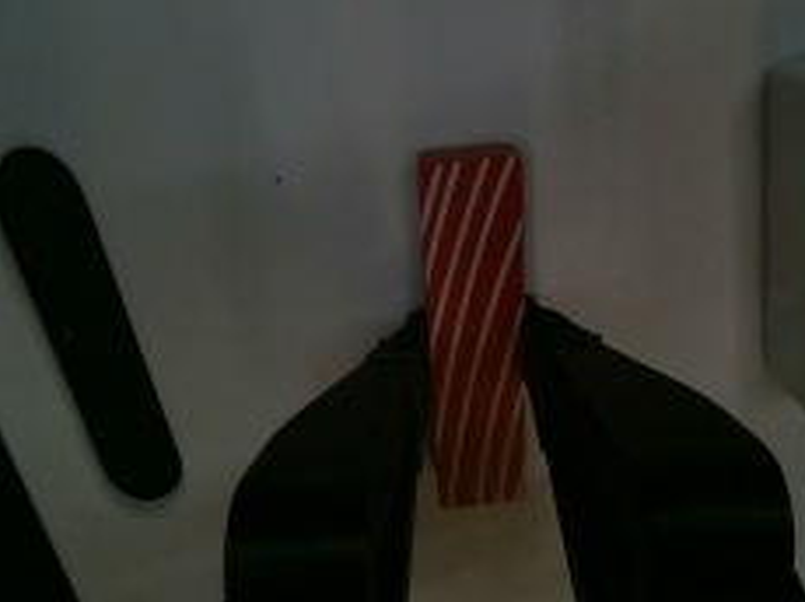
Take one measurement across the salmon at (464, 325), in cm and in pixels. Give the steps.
Physical size ≈ 2.0 cm
Opposite edges: (432, 325), (519, 325)
Size in pixels = 519 - 432 = 87 px
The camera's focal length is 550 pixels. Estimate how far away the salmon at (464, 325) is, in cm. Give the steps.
Distance = focal length × physical size / size in pixels = 550 × 2.0 / 87 = 12.6 cm
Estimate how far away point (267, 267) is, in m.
0.136
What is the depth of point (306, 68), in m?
0.125
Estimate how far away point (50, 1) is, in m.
0.118
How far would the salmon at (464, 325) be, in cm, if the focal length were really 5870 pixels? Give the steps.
Distance = focal length × physical size / size in pixels = 5870 × 2.0 / 87 = 134.9 cm
